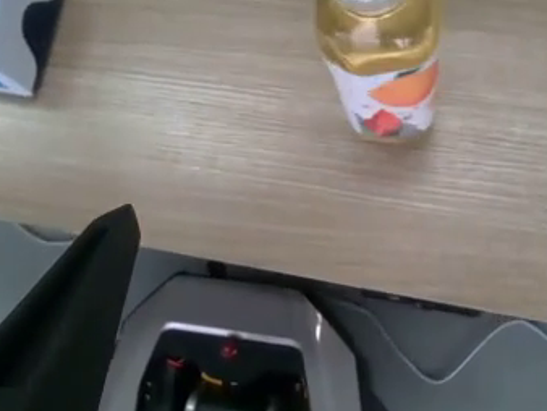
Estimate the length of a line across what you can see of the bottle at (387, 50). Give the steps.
True span ≈ 5.5 cm
Edge pixels: (321, 50), (436, 50)
Span in pixels = 436 − 321 = 115 px
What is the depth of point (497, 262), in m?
0.363
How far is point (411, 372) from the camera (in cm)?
109.3
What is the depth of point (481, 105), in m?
0.375
